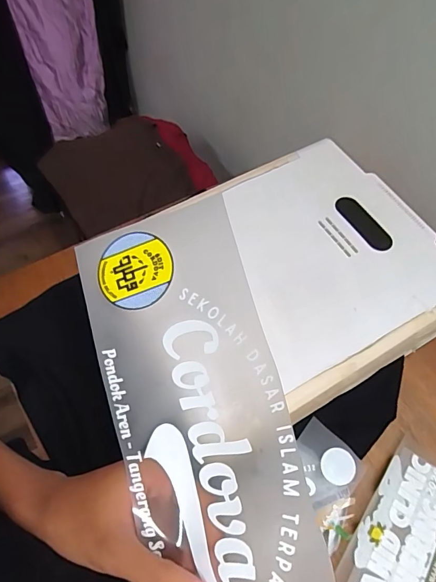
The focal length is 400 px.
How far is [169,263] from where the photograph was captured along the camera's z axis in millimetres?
268

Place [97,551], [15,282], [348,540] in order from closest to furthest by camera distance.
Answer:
1. [97,551]
2. [348,540]
3. [15,282]

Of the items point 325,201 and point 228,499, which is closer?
point 228,499

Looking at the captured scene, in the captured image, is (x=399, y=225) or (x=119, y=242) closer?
(x=119, y=242)

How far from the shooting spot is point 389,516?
0.62 metres

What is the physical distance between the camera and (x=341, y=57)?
1526 mm

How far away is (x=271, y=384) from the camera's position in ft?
0.75

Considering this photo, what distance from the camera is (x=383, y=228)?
2.296 feet

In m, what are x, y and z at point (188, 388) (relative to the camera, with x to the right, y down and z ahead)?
(-0.019, 0.062, 0.247)

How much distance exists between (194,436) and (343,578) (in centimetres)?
51.5

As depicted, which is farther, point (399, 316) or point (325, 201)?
point (325, 201)

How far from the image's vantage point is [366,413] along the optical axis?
677 mm

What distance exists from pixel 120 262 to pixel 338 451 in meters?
0.50

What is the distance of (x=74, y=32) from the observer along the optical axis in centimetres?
179.8

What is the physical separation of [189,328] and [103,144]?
1208mm

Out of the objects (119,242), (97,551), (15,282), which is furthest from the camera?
(15,282)

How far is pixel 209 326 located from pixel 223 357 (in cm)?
2.2

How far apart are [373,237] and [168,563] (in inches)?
23.78

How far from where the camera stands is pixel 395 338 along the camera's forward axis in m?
0.59

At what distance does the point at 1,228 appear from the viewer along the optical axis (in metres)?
1.81

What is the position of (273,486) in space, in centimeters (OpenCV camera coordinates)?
(3.0, 10.7, 21.0)

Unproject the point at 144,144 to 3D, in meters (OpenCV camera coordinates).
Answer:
(-0.231, -0.456, 1.288)

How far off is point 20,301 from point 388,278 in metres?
0.69
